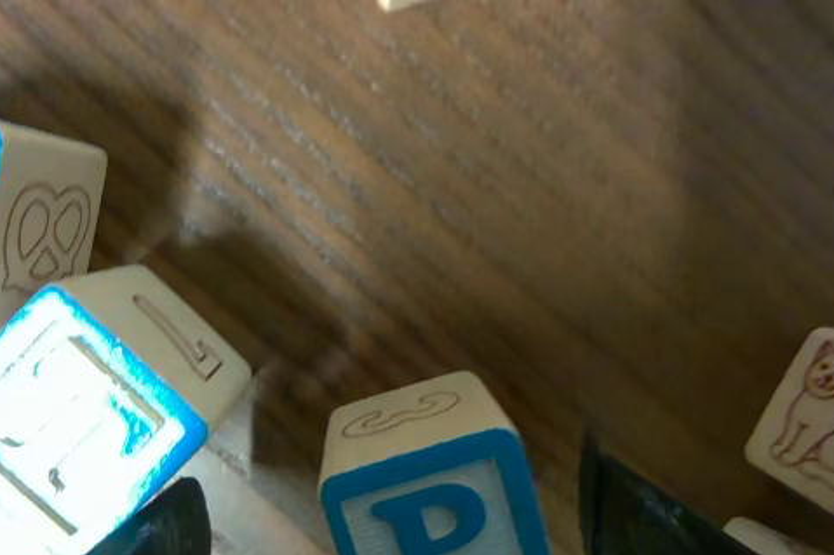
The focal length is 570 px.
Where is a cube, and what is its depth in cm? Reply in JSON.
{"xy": [98, 390], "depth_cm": 7.5}
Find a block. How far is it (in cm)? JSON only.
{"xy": [427, 484], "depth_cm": 7.9}
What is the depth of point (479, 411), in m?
0.09
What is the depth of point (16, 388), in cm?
7.6
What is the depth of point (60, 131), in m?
0.10
